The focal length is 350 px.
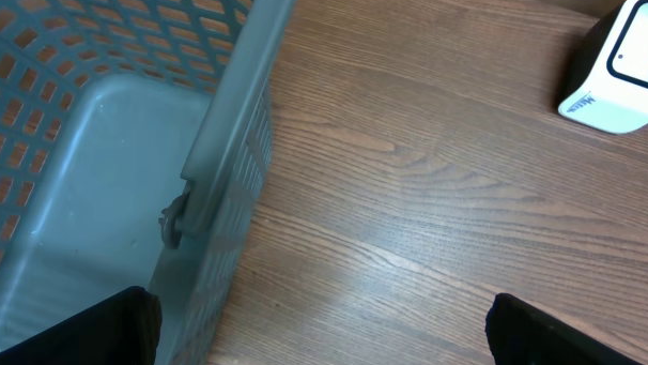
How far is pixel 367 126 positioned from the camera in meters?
0.42

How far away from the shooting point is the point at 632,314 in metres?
0.38

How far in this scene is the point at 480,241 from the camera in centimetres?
39.7

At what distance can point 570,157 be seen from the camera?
416 mm

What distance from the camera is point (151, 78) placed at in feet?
1.30

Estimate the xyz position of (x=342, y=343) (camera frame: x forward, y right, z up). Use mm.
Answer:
(376, 20, -175)

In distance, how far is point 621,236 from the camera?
399 mm

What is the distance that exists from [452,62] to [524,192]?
0.590 ft

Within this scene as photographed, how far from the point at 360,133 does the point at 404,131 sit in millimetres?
53

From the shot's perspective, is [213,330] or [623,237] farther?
[623,237]

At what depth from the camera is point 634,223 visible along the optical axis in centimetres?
40.2

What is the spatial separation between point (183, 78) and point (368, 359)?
366mm

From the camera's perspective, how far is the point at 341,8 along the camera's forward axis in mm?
451

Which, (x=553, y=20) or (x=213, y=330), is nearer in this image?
(x=213, y=330)

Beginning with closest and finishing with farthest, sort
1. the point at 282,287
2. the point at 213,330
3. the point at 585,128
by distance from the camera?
the point at 213,330 → the point at 282,287 → the point at 585,128

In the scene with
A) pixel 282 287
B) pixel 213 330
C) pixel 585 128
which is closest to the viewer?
pixel 213 330

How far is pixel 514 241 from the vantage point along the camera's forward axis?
1.303 ft

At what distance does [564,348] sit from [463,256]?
0.35 metres

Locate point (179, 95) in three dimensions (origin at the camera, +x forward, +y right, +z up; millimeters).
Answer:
(402, -169, 101)

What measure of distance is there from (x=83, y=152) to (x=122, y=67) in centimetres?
10.5

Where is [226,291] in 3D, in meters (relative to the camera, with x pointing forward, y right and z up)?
(0.367, -0.104, -0.116)

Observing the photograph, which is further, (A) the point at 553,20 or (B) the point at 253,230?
(A) the point at 553,20

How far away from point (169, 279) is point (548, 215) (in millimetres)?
415
